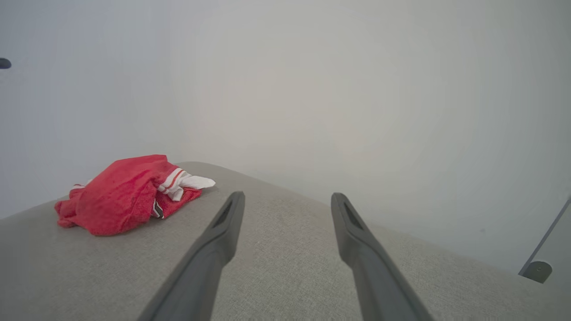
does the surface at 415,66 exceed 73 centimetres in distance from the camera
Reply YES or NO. NO
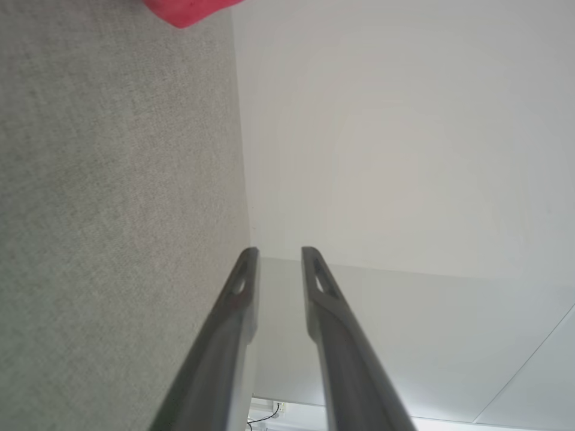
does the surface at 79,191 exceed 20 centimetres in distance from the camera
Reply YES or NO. NO
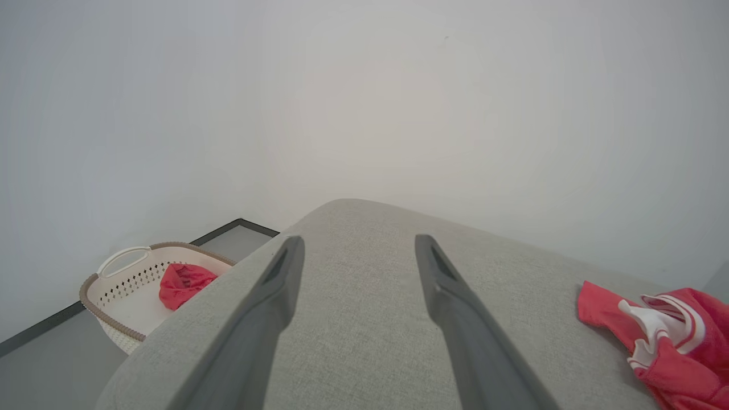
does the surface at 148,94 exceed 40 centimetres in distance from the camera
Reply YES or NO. YES
